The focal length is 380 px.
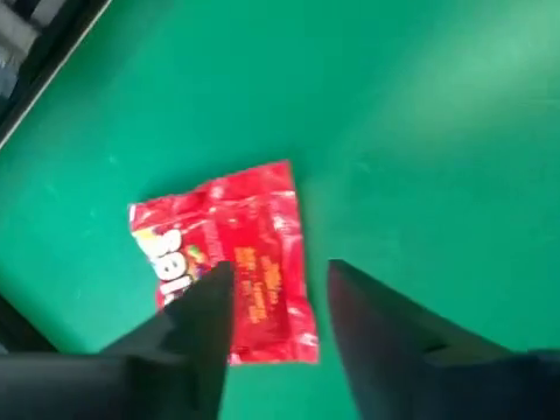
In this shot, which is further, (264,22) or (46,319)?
(46,319)

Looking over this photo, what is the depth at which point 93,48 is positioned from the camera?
0.137 meters

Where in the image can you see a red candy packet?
[231, 257]

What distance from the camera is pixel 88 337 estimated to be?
0.579ft

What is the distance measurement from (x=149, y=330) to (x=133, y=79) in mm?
108

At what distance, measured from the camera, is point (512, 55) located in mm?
123

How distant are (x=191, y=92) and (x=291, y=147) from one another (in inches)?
1.65

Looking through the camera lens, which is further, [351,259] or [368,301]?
[351,259]

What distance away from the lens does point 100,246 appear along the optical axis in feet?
0.528

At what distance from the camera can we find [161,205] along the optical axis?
139mm

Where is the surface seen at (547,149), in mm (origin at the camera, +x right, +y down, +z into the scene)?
(87, -20, 130)

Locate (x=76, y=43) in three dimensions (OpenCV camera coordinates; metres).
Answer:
(-0.077, -0.063, 0.137)

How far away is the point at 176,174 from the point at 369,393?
10.4cm

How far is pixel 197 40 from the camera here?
0.132 metres

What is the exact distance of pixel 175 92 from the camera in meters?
0.138

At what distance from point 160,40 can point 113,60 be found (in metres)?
0.020

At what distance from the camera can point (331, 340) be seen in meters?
0.160

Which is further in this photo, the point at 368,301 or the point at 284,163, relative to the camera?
the point at 284,163
